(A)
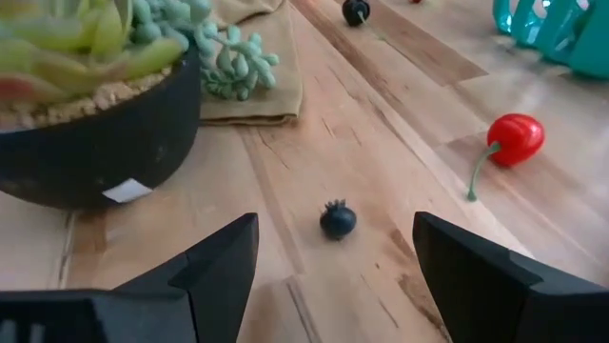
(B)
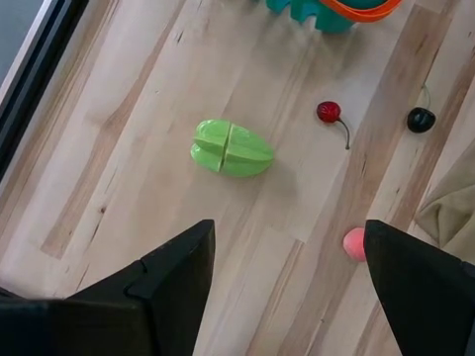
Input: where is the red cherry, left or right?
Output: right
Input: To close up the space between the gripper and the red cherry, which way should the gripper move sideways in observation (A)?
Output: right
